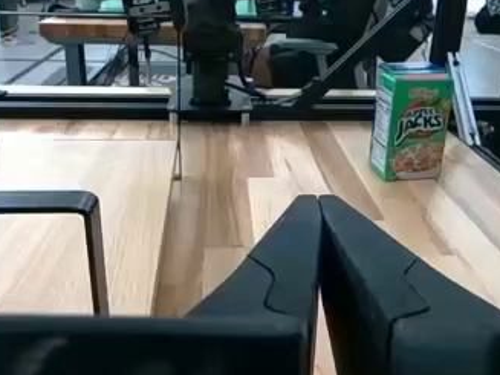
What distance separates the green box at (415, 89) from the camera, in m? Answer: roughly 0.559 m
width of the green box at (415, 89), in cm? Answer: roughly 8.3 cm
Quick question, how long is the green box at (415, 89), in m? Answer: roughly 0.138 m
